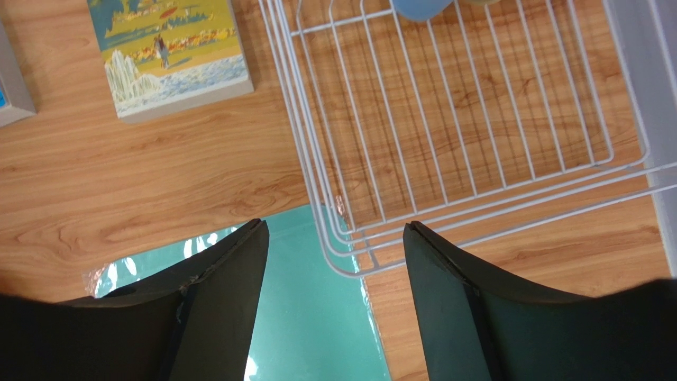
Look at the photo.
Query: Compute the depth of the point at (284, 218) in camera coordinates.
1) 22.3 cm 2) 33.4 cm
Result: 2
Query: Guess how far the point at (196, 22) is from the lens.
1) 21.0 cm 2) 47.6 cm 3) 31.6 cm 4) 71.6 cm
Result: 3
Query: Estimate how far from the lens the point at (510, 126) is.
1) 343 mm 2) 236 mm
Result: 1
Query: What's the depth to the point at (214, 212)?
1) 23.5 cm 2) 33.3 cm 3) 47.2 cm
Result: 2
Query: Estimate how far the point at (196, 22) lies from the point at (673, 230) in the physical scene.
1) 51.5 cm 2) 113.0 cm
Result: 1
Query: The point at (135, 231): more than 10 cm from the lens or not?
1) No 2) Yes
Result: 2
